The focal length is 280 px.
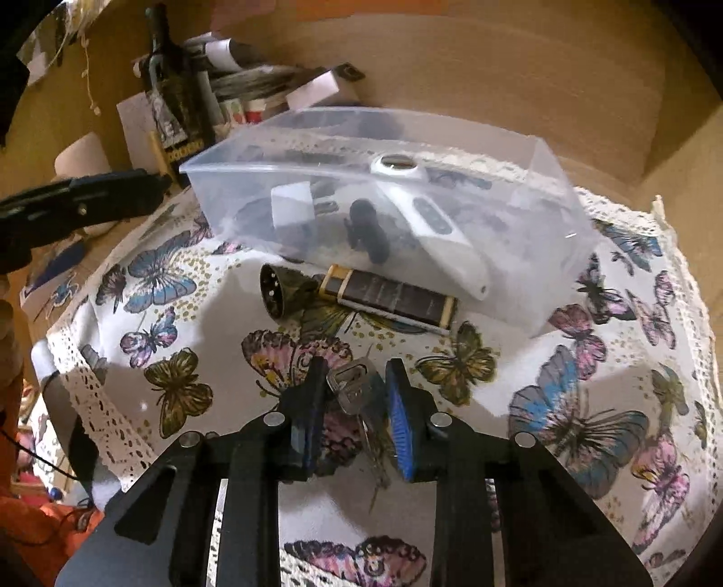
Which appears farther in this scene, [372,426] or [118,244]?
[118,244]

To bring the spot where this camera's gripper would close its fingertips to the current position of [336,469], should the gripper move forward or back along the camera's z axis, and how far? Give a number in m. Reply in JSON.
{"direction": "back", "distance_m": 0.025}

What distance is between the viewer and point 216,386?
13.2 centimetres

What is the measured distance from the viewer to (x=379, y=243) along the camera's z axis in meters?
0.147

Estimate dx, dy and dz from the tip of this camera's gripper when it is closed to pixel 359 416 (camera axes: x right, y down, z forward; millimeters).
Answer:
(1, 16, -12)

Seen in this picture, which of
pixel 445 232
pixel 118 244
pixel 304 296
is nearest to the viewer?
pixel 445 232

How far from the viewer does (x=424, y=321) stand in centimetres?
14.4

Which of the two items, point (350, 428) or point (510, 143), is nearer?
point (350, 428)

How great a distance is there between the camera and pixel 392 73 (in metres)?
0.279

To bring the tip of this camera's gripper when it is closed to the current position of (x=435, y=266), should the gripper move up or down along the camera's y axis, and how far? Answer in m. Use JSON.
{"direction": "up", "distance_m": 0.054}

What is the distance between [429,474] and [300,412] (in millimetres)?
44

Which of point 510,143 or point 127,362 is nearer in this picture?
point 127,362

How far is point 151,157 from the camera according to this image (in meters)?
0.323

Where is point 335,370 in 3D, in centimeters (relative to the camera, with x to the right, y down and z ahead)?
(-0.8, 3.2, 12.4)

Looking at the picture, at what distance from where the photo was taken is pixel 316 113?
24.3cm

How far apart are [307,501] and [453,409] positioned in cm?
7.9

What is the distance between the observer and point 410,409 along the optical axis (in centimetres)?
8.3

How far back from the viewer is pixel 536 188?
0.569ft

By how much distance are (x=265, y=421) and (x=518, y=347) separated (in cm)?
13.5

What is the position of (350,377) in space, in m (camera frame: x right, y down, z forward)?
(-0.002, 0.035, 0.123)

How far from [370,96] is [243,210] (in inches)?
11.23

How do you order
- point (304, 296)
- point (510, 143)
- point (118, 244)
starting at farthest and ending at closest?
point (118, 244)
point (510, 143)
point (304, 296)

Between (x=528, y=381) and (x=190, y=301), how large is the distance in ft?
0.715

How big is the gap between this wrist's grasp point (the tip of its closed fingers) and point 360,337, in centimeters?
2.5

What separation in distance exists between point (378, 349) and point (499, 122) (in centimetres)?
33.7

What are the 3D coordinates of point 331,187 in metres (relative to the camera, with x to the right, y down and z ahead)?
(-0.011, -0.055, 0.129)

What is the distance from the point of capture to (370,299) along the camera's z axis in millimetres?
153
